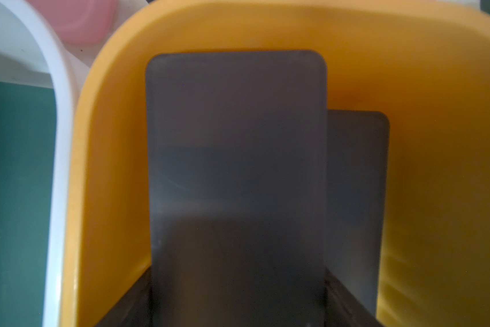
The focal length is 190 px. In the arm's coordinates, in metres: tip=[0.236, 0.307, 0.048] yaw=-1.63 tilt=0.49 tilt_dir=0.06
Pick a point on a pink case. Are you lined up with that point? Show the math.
Pink case: pixel (81, 19)
Going straight down, the gripper lands at: (243, 271)
Error right in the picture: about -0.117 m
Error up in the picture: about 0.151 m
Picture right, in the arm's axes = (cos(yaw), sin(yaw)) = (cos(-1.63), sin(-1.63)) = (-0.059, -0.998)
Picture up, in the arm's axes = (-sin(yaw), cos(yaw)) = (0.998, -0.059)
Move = error right * picture right + error up * picture up = -0.117 * (-0.059, -0.998) + 0.151 * (0.998, -0.059) = (0.158, 0.108) m
New position = tip + move = (0.236, 0.307) + (0.158, 0.108) = (0.394, 0.415) m
Length of the move = sqrt(0.158^2 + 0.108^2) = 0.191 m
Lined up (within 0.02 m)? 0.191 >= 0.02, so no
